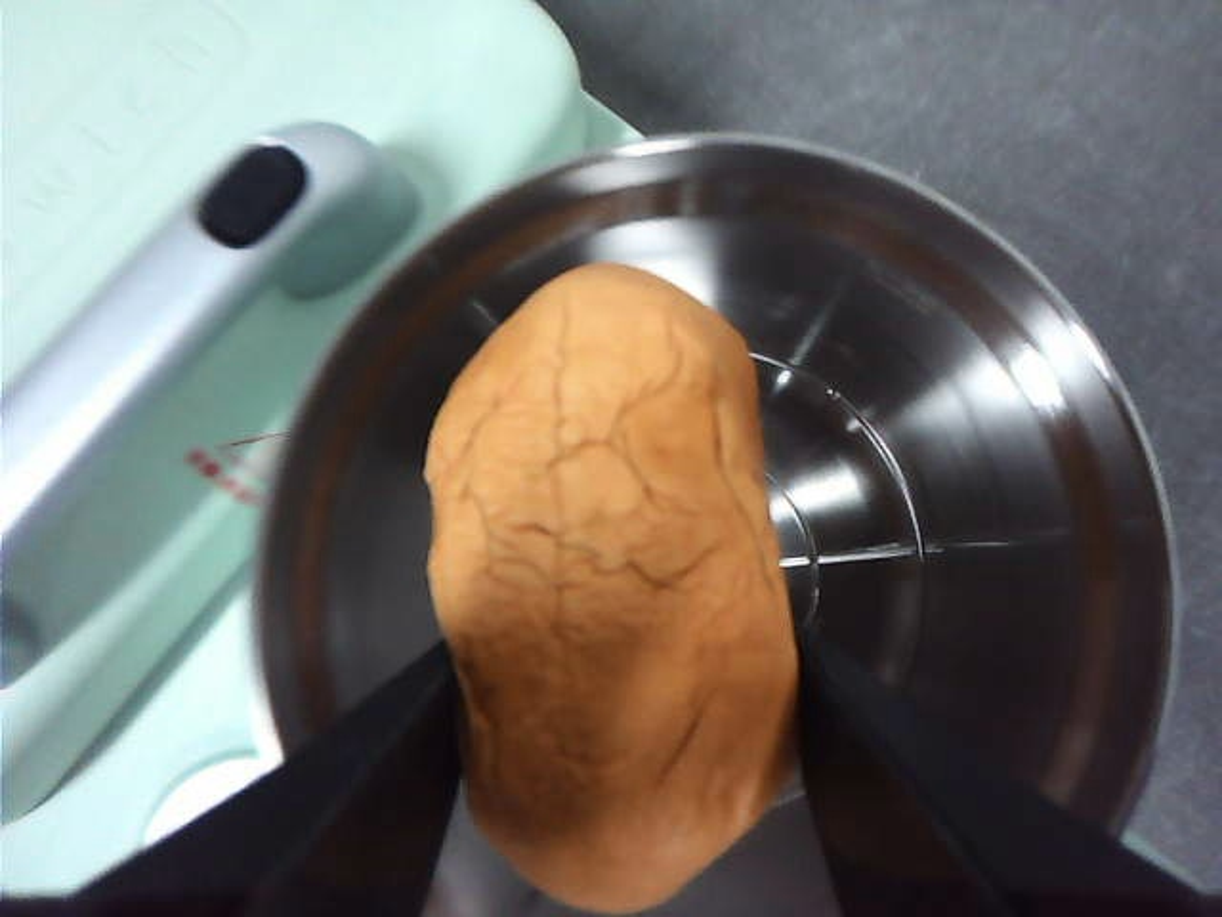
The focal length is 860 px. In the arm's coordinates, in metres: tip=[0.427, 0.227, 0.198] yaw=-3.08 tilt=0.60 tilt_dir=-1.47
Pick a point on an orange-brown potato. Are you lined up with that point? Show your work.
Orange-brown potato: pixel (613, 572)
Going straight down, the gripper lands at: (633, 662)
Error right in the picture ≈ -0.002 m
Error up in the picture ≈ 0.011 m
Picture right, in the arm's axes = (cos(yaw), sin(yaw)) = (cos(-3.08), sin(-3.08)) = (-0.998, -0.062)
Picture up, in the arm's axes = (-sin(yaw), cos(yaw)) = (0.062, -0.998)
Move = error right × picture right + error up × picture up = -0.002 × (-0.998, -0.062) + 0.011 × (0.062, -0.998) = (0.003, -0.011) m
Target = tip + move = (0.427, 0.227) + (0.003, -0.011) = (0.430, 0.216) m
Distance to move = √(0.003² + (-0.011)²) = 0.011 m
Lined up (within 0.02 m)? 0.011 < 0.02, so yes
